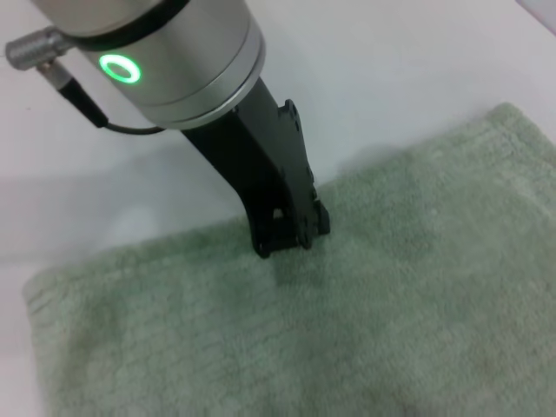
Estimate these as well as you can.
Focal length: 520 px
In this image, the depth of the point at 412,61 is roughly 44 cm.
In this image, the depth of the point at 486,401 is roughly 28 cm.
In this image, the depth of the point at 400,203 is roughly 35 cm.
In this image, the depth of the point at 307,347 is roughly 29 cm.
